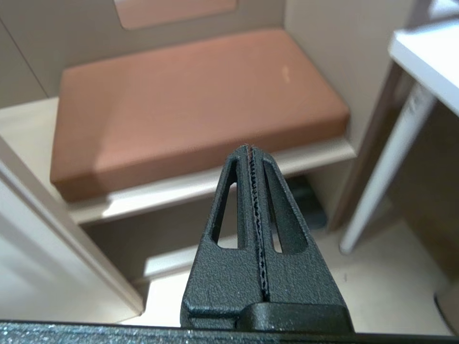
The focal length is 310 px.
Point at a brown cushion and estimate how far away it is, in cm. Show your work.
Location: (161, 108)
Endpoints: (54, 139), (319, 73)
Size in the image = √((319 − 54)² + (139 − 73)²) = 273 px
True size ≈ 67.6 cm
Depth = focal length × true size ÷ size in the image = 310 × 67.6 ÷ 273 = 76.8 cm
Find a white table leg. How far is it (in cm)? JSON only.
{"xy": [418, 106], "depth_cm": 55.5}
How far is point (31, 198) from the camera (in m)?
0.47
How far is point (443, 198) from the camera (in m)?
1.12
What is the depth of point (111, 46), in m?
0.90
